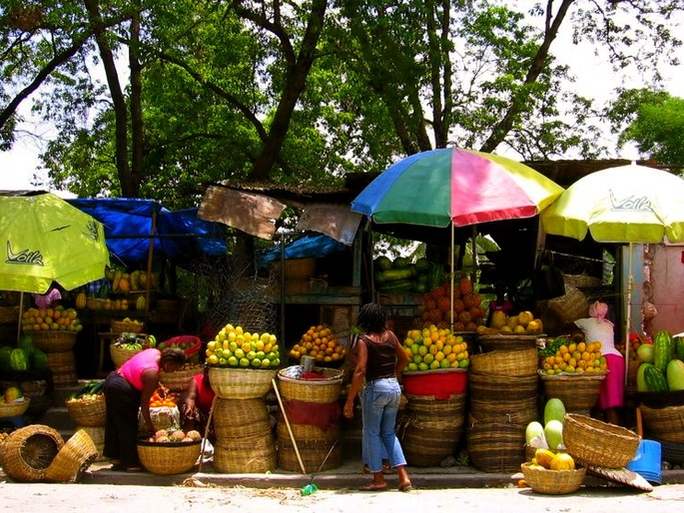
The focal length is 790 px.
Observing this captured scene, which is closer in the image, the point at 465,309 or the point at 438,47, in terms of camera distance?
the point at 465,309

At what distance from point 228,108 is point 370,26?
6640mm

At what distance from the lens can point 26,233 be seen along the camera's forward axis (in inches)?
361

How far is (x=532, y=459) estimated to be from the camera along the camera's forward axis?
7.73 metres

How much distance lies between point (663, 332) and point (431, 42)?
25.5 ft

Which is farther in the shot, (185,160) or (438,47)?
(185,160)

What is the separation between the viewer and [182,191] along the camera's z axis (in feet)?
61.9

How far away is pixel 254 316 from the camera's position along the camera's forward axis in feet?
35.7

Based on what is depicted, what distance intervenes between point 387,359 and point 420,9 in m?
7.53

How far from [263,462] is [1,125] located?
1012 centimetres

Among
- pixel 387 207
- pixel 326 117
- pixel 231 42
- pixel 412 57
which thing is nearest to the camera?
pixel 387 207

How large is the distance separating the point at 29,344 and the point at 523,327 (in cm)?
622

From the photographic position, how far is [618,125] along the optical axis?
19.4 m

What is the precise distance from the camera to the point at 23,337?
1026cm

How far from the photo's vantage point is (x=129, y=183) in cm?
1673

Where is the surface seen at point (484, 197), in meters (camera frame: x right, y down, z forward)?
(1.49, -0.62, 8.27)

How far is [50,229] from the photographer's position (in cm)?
939

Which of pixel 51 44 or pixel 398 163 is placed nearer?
pixel 398 163

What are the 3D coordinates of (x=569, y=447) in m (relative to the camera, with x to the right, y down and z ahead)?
(2.08, 1.75, 7.24)

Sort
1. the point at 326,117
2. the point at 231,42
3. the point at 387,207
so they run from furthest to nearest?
the point at 326,117
the point at 231,42
the point at 387,207

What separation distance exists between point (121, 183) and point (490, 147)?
8050 mm

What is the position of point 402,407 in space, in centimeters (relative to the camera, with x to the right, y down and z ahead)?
(65, 160, 839)

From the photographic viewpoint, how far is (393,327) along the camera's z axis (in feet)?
38.5
